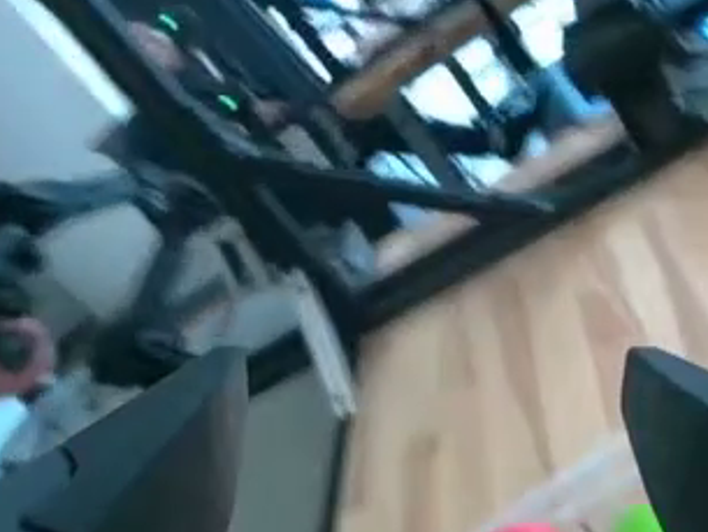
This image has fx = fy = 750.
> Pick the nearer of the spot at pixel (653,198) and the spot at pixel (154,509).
Closer: the spot at pixel (154,509)
